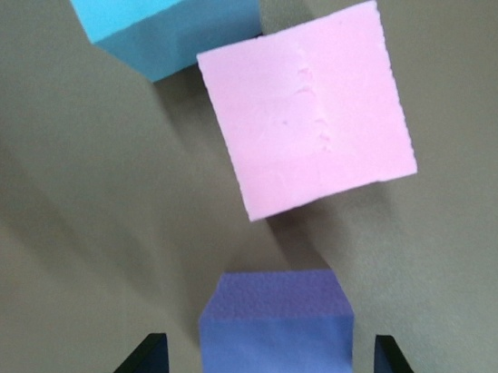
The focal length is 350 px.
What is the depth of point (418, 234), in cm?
19.1
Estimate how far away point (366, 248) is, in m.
0.19
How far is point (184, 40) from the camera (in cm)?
14.2
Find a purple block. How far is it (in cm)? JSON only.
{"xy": [277, 355], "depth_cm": 13.3}
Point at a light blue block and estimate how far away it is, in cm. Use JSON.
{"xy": [164, 31], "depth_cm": 12.8}
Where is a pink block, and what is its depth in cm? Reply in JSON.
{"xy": [308, 119], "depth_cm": 12.1}
